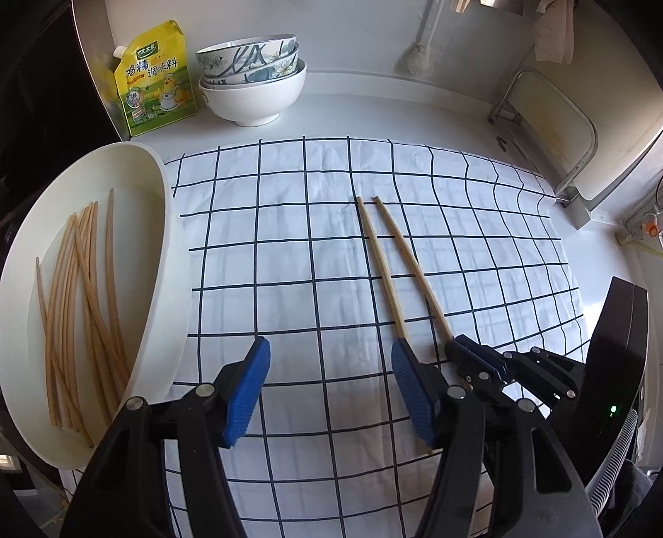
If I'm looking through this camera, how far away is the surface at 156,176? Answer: I'd estimate 161 millimeters.
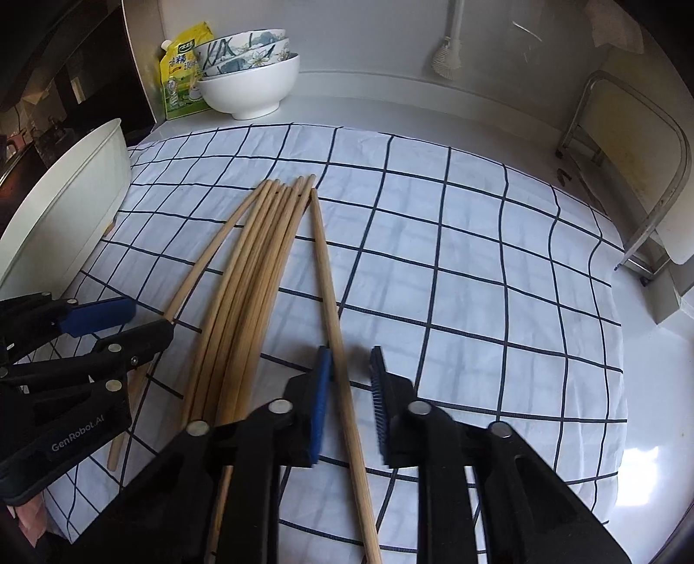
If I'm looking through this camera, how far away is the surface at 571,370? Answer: I'd estimate 118 millimeters.
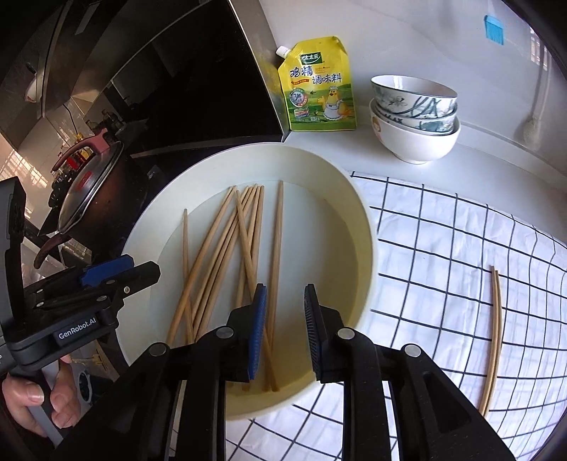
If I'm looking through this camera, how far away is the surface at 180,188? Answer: I'd estimate 275 millimeters.
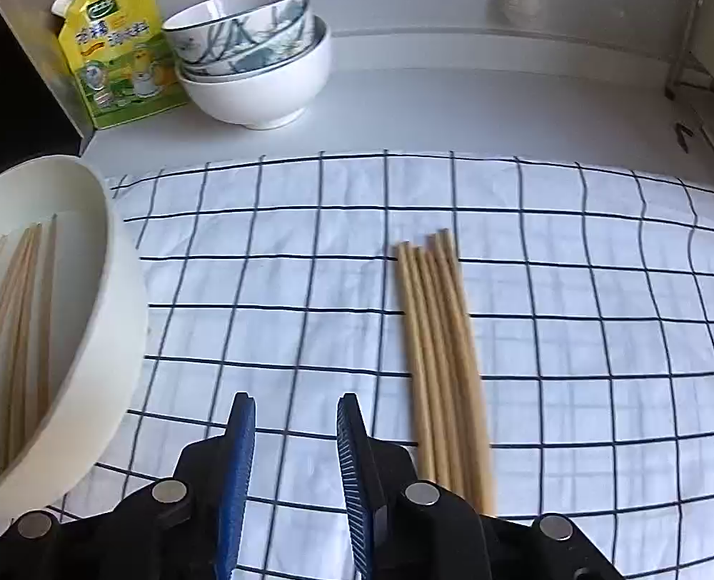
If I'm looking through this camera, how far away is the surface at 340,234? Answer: I'd estimate 298 millimeters.
